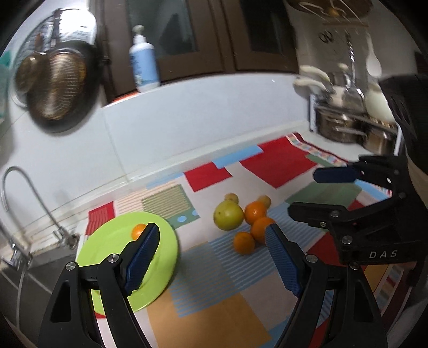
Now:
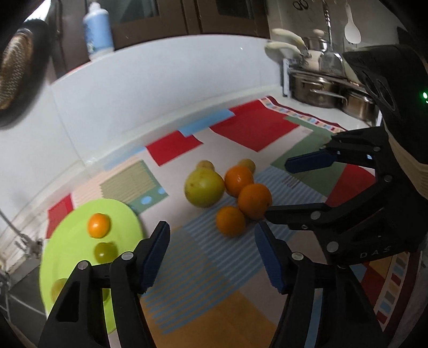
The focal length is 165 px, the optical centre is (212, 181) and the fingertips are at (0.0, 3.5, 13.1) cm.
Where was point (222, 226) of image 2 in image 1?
[237, 245]
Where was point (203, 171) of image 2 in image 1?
[229, 203]
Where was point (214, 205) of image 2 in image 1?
[234, 230]
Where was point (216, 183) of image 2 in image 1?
[237, 213]
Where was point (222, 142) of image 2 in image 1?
[249, 177]
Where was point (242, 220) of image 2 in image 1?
[252, 243]
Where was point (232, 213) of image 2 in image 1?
[245, 237]
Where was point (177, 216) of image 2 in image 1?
[205, 234]
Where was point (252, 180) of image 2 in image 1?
[265, 214]
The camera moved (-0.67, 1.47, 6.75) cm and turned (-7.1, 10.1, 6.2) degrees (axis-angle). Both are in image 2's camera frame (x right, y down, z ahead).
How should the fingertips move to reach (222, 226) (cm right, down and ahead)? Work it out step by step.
Match in image 1: (237, 245)
Lens distortion: small
With the camera's turn undone = (237, 245) rotated by (7.1, -10.1, -6.2) degrees = (213, 220)
Parallax in x = 213 - 222 = -9 px, too small to triangulate
Estimated depth ≈ 16.6 cm
Right of the camera = (x - centre x) * depth / focal length = (222 - 212) * 16.6 / 165 = 1.0 cm
Down from the camera = (y - centre y) * depth / focal length = (226 - 181) * 16.6 / 165 = 4.5 cm
Offset = (right, down, depth) - fingertips = (1.0, 4.5, 16.6) - (0.0, 3.5, 13.1) = (1.0, 1.0, 3.5) cm
Would closing now pinch that exact spot? no
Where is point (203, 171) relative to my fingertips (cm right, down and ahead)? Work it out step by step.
Match in image 1: (229, 203)
Lens distortion: too large to triangulate
Estimated depth ≈ 19.8 cm
Right of the camera = (x - centre x) * depth / focal length = (203 - 212) * 19.8 / 165 = -1.1 cm
Down from the camera = (y - centre y) * depth / focal length = (171 - 181) * 19.8 / 165 = -1.2 cm
Offset = (right, down, depth) - fingertips = (-1.1, -1.2, 19.8) - (0.0, 3.5, 13.1) = (-1.1, -4.7, 6.7) cm
Would closing now pinch that exact spot? no
